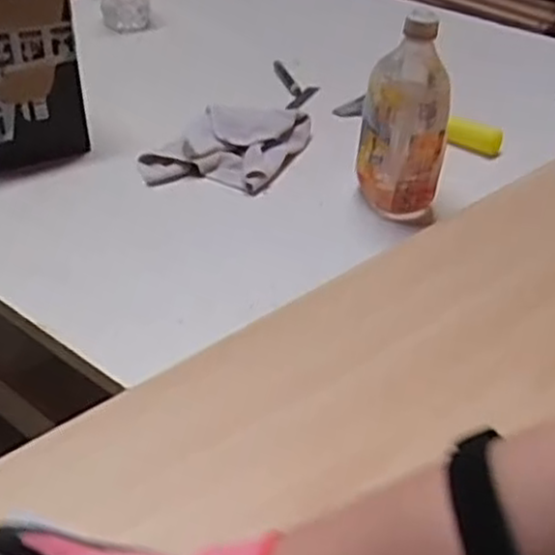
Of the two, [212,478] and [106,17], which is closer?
[212,478]

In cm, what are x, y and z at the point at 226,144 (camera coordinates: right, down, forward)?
(-5.5, -14.9, 85.2)

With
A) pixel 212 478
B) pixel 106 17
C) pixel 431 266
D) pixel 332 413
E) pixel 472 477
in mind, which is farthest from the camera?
pixel 106 17

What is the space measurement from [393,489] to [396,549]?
29 mm

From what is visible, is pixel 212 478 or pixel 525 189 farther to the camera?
pixel 525 189

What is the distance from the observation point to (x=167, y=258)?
0.786m

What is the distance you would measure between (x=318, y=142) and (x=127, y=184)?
0.230 m

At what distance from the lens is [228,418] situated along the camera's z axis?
51.6 cm

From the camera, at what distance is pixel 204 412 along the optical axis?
1.694 ft

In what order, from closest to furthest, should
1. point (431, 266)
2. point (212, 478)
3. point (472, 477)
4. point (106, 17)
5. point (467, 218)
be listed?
point (472, 477)
point (212, 478)
point (431, 266)
point (467, 218)
point (106, 17)

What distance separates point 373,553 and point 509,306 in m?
0.379

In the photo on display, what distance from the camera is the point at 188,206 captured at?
2.596 ft

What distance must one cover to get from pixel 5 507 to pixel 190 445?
11.5cm

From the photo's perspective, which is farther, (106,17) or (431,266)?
(106,17)

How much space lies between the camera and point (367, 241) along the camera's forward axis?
0.771 meters

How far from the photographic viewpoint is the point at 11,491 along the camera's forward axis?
0.447 m

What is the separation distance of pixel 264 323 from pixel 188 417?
4.34 inches

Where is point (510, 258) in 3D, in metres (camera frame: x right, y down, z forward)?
(0.219, -0.018, 0.695)

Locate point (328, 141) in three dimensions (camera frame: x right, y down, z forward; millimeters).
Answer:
(62, -162, 898)

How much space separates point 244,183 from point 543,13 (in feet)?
5.676

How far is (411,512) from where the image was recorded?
0.308 m

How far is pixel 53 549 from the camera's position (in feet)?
1.289

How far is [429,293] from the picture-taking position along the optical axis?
62.8 centimetres
